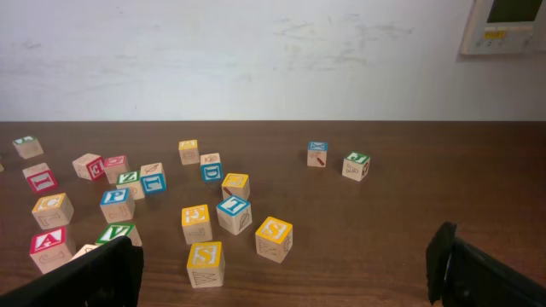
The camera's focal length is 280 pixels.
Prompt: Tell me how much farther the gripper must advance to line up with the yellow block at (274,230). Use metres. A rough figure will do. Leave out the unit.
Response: 0.16

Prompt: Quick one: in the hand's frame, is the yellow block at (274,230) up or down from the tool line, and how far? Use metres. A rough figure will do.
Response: down: 0.13

